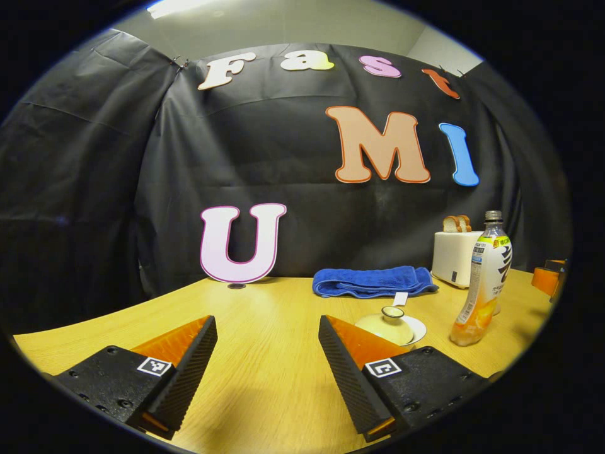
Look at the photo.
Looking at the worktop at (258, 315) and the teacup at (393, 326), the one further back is the worktop.
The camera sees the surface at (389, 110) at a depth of 60 cm.
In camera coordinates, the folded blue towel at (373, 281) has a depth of 51 cm.
